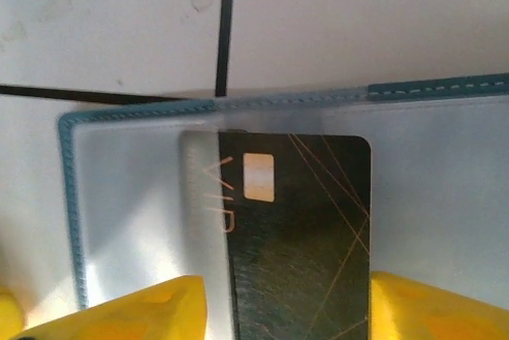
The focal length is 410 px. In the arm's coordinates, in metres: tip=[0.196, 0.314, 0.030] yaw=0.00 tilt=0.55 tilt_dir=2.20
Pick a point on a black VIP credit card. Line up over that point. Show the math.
Black VIP credit card: pixel (296, 190)
Spot straight below the gripper: (298, 277)
Offset right in the image ≈ 0.000 m
Offset up in the image ≈ 0.023 m
Image right, in the arm's axes = (cos(yaw), sin(yaw)) = (cos(0.00), sin(0.00)) = (1.000, 0.000)
Image up, in the arm's axes = (-sin(yaw), cos(yaw)) = (0.000, 1.000)
Move = offset right × image right + offset up × image up = 0.000 × (1.000, 0.000) + 0.023 × (0.000, 1.000) = (0.000, 0.023) m
Target = tip + move = (0.196, 0.314) + (0.000, 0.023) = (0.196, 0.337) m
Length of the move = √(0.000² + 0.023²) = 0.023 m
Lined up already (within 0.02 m)? 0.023 ≥ 0.02, so no
